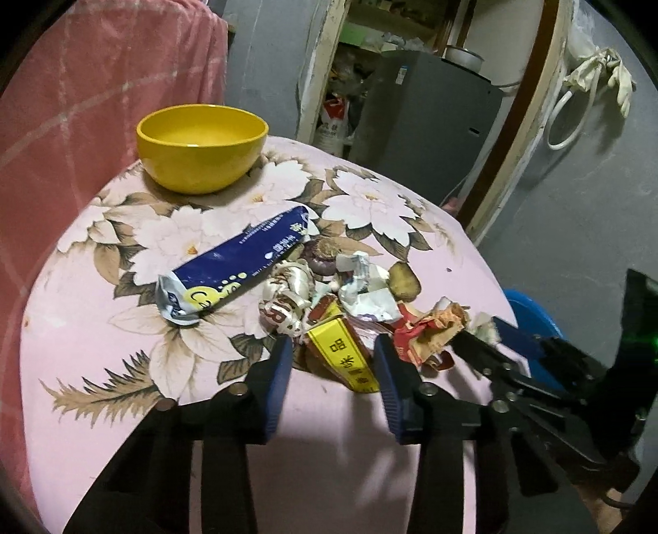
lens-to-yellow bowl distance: 0.155 m
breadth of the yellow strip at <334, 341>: 0.016 m
